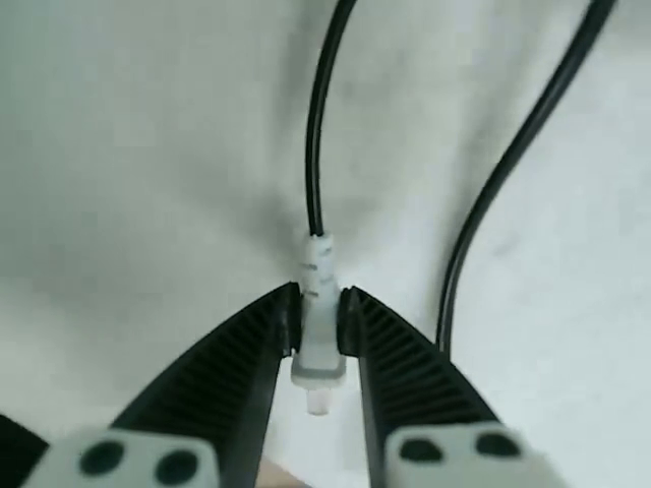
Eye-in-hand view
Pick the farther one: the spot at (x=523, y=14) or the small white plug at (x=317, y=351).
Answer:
the small white plug at (x=317, y=351)
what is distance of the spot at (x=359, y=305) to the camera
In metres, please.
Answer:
0.120 metres
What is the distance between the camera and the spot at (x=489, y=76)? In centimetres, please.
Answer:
10.9 centimetres
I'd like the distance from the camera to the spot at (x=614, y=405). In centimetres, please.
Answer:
15.7 centimetres
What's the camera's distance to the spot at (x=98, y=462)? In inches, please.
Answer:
2.8 inches
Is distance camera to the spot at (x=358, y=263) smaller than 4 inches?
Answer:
no
